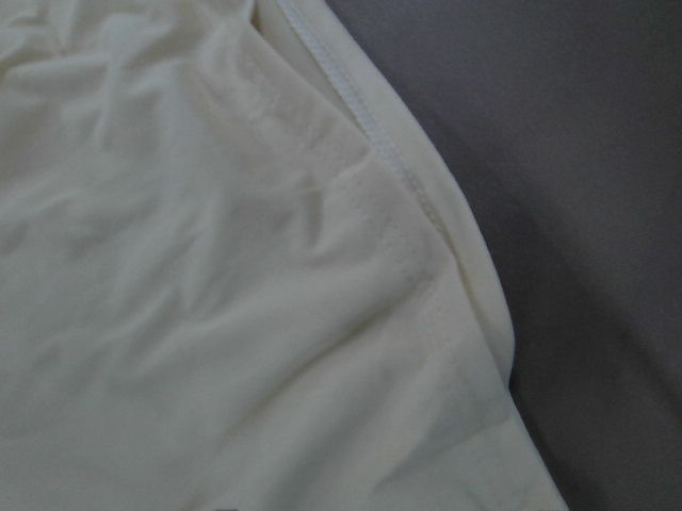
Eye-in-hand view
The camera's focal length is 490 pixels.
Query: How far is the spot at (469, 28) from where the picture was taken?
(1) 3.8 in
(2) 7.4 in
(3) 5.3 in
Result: 2
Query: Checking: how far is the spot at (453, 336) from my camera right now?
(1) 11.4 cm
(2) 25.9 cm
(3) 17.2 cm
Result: 3
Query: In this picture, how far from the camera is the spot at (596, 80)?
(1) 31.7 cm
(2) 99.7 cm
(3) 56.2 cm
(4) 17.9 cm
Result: 4
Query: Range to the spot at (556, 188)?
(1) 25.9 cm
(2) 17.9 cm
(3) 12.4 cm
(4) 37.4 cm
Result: 2
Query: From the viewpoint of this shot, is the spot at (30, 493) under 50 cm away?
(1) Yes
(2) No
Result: 1
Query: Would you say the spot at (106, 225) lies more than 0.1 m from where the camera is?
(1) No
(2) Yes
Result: 2
